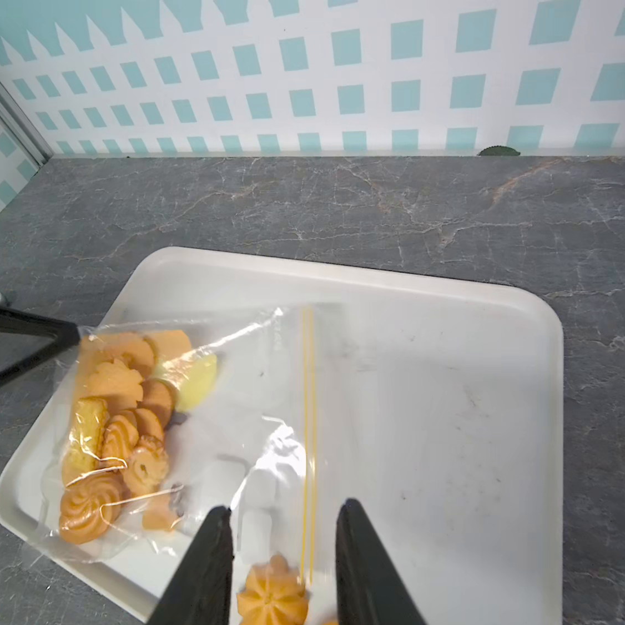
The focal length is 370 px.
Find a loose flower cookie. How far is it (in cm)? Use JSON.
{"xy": [271, 606], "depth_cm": 21.2}
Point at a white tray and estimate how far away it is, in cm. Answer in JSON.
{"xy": [448, 403], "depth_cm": 25.8}
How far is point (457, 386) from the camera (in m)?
0.26
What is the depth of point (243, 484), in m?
0.26
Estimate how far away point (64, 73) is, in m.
0.56
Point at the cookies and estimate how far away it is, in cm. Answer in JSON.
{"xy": [117, 415], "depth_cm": 27.9}
